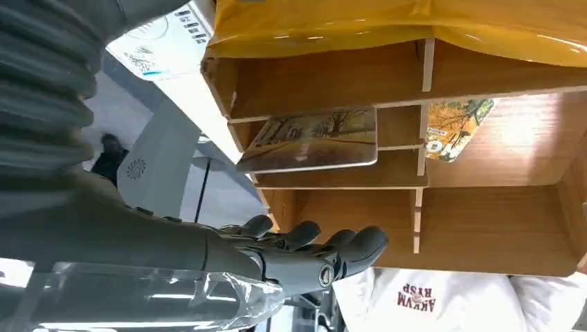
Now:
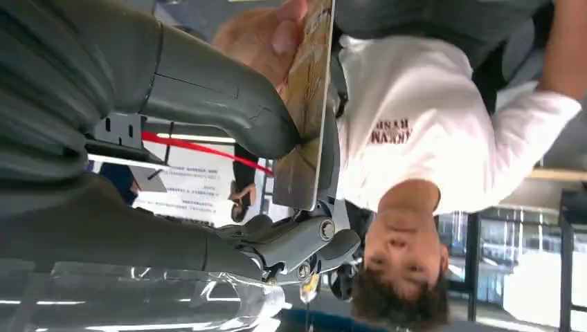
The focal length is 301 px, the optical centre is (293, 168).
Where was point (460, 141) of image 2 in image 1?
[483, 312]
